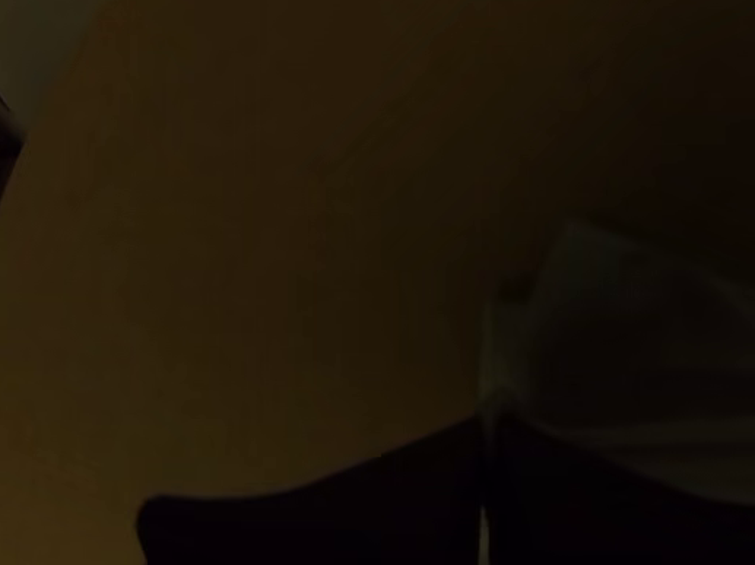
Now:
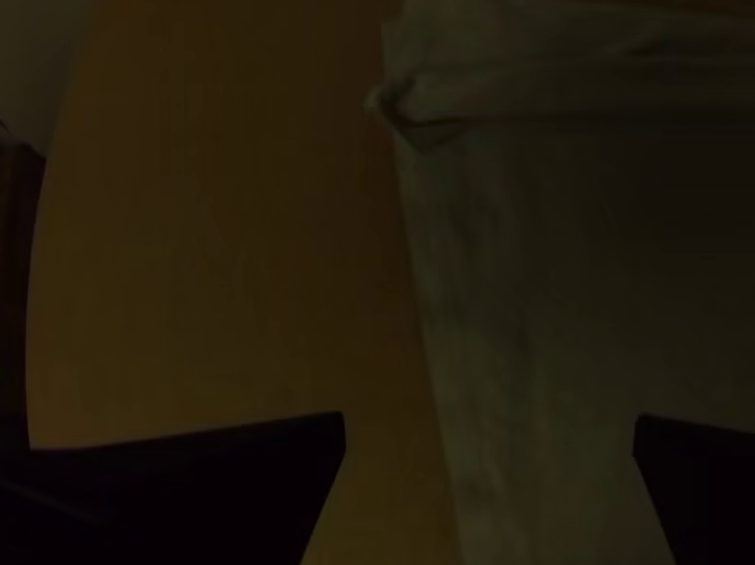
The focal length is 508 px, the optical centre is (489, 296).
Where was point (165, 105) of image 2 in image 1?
[96, 349]
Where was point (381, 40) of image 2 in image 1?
[488, 344]
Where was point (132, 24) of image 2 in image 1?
[85, 127]
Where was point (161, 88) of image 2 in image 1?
[93, 304]
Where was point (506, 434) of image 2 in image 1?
out of view
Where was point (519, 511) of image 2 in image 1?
out of view
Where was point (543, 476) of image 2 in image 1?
out of view
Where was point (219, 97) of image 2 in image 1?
[174, 378]
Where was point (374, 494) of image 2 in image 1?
out of view
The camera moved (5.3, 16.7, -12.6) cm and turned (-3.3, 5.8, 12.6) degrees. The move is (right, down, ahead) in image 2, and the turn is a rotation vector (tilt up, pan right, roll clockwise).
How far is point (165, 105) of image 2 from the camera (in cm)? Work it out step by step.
Match in image 1: (96, 349)
Lens distortion: too large to triangulate
Depth by eye ≈ 25.8 cm
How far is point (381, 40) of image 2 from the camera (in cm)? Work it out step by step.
Match in image 1: (488, 344)
Lens distortion: too large to triangulate
Depth by eye ≈ 28.1 cm
